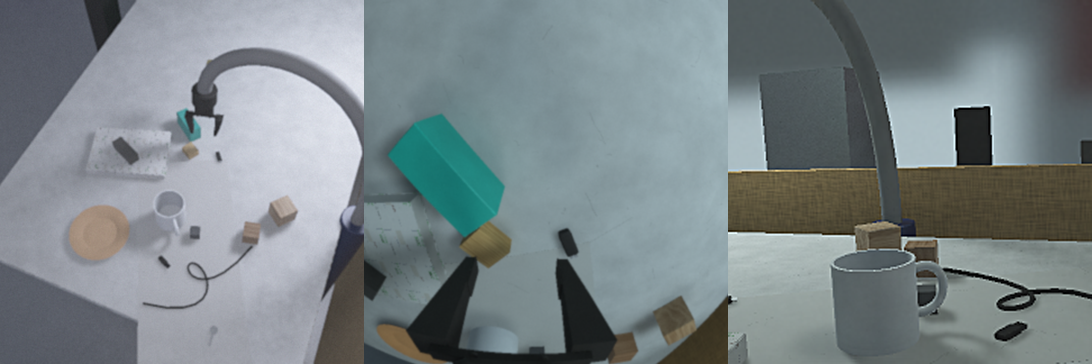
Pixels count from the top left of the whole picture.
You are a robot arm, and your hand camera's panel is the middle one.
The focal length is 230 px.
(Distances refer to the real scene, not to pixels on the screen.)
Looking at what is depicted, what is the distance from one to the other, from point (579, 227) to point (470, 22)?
0.228 meters

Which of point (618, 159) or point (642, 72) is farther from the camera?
point (618, 159)

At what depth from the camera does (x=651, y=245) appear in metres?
0.261

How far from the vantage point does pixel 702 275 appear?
29.9 centimetres

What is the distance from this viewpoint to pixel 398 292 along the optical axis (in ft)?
0.825

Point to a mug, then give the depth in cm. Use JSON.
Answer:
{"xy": [492, 339], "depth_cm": 29.2}

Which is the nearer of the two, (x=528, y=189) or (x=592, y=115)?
(x=592, y=115)

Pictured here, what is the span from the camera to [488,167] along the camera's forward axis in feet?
0.697

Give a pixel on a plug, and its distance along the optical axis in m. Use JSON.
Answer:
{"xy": [568, 243], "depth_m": 0.240}

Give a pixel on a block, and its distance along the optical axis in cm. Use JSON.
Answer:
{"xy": [487, 244], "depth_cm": 22.0}

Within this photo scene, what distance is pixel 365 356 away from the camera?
1.590ft

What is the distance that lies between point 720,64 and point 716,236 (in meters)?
0.229

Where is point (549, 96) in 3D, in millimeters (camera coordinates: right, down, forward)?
(4, -74, 190)

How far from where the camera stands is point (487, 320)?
309 millimetres

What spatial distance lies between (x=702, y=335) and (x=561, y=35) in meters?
0.791

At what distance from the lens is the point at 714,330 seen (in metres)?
0.436

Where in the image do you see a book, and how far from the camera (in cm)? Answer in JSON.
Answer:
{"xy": [379, 239], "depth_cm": 21.4}

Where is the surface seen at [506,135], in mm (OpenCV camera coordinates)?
(-35, -42, 201)

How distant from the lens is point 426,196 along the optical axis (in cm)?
16.1

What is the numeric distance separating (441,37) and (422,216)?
18.3 cm
